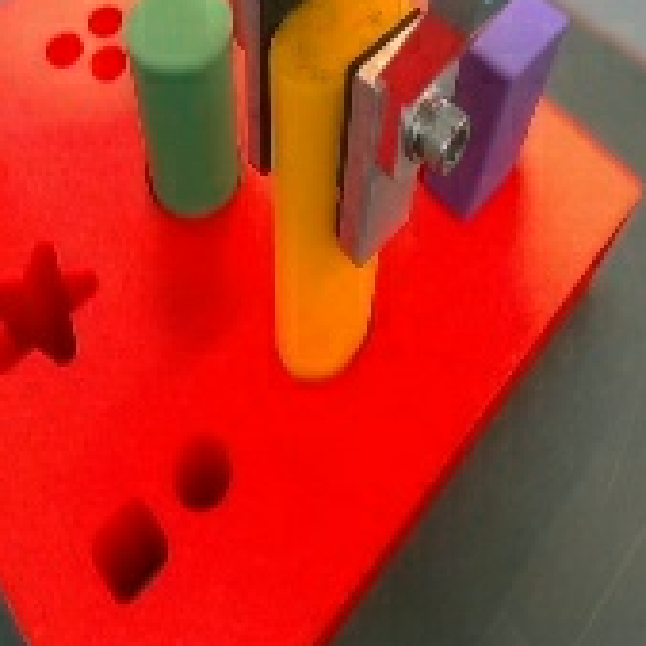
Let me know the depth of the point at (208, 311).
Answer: Around 195 mm.
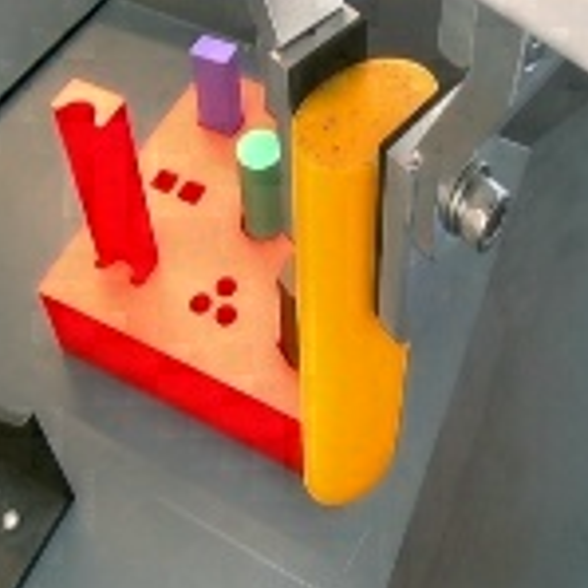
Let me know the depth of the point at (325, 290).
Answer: Around 144 mm.
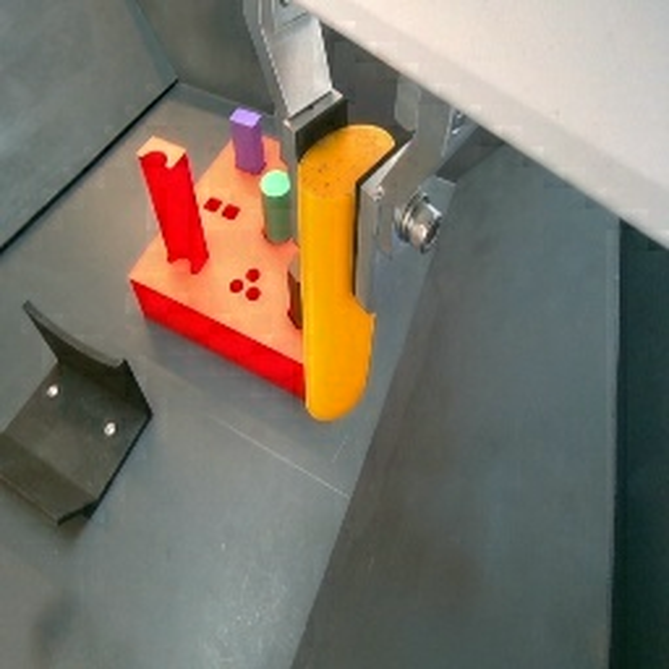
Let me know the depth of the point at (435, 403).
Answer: Around 353 mm.
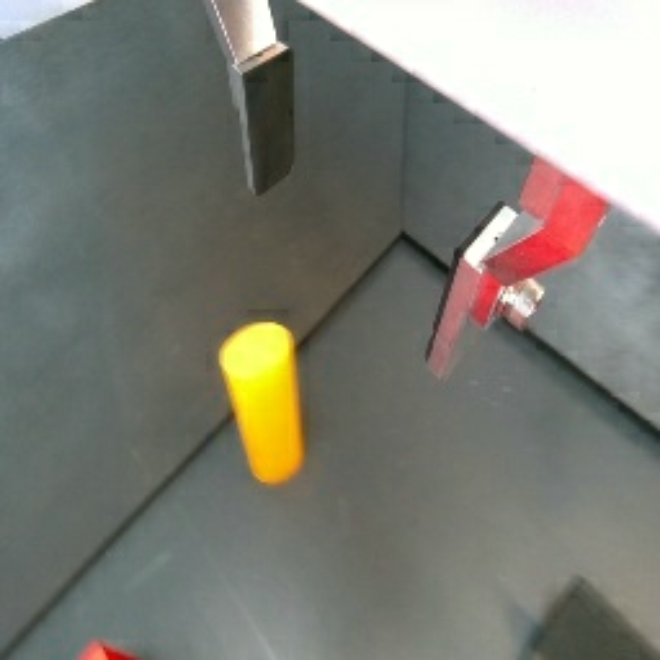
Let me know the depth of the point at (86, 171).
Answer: Around 239 mm.
